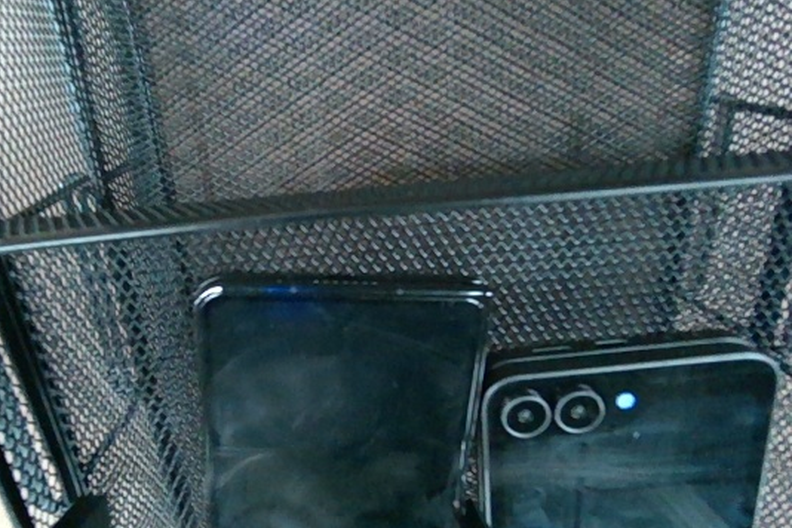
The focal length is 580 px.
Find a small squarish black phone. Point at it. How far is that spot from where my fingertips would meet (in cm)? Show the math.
Where the fingertips would meet: pixel (283, 513), depth ≈ 16.4 cm
Small squarish black phone: pixel (622, 450), depth ≈ 14.5 cm
Ahead = object depth - fingertip depth = 14.5 - 16.4 = -1.9 cm
Right of the fingertips ≈ 8.8 cm
Down from the fingertips ≈ -2.3 cm
Distance = √(ahead² + right² + down²) = √((-1.9)² + 8.8² + (-2.3)²) = 9.3 cm
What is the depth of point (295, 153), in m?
0.258
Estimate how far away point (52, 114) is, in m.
0.173
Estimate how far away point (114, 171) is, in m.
0.218
